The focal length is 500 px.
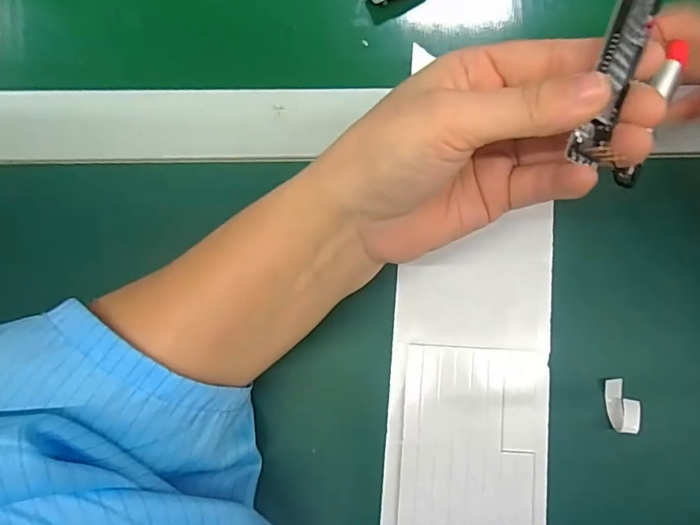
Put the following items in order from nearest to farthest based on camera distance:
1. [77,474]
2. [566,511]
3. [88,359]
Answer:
[77,474], [88,359], [566,511]

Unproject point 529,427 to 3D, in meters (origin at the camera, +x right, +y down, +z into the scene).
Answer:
(0.090, 0.083, 0.237)

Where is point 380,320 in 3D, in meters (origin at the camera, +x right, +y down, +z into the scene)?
(0.018, 0.030, 0.255)

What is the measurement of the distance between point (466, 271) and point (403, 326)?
43 mm

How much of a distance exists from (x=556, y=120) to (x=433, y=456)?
0.167 meters

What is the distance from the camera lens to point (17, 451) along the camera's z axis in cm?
16.6

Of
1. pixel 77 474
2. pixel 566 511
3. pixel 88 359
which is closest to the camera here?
pixel 77 474

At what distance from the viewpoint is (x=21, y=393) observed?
0.194 metres

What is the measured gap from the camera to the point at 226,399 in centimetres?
21.7

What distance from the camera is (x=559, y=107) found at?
15.7 cm

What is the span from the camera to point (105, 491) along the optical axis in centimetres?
18.1

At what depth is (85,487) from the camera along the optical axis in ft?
0.580

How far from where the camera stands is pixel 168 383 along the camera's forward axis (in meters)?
0.197

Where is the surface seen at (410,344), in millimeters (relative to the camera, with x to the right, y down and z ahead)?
(32, 42, 252)

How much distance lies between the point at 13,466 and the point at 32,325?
0.207 feet

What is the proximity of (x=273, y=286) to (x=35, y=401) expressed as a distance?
0.089m

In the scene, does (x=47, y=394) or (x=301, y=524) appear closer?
(x=47, y=394)

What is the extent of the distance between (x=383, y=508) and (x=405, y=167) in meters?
0.168

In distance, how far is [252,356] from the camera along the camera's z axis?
21.2 cm

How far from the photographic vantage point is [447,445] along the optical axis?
0.785ft

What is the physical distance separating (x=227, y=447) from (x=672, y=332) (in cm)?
23.4

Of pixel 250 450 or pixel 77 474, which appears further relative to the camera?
pixel 250 450

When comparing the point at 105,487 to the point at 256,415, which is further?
the point at 256,415
